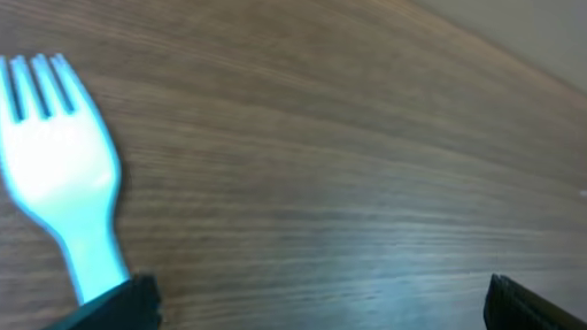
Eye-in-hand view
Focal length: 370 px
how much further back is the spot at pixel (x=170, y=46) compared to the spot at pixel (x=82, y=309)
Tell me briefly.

Just about 7.1 cm.

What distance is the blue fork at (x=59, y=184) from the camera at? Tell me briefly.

Estimated at 11.8 cm.

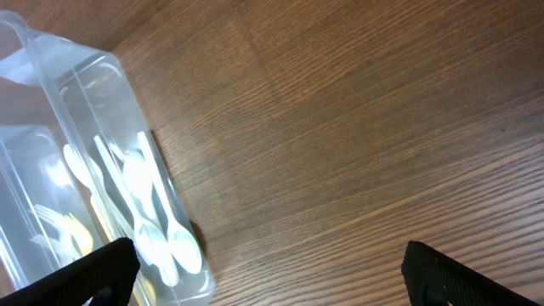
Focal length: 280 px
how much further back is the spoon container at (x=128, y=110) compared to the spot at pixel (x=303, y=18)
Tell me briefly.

Just about 6.4 cm.

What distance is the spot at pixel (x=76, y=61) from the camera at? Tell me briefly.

Estimated at 30.7 cm.

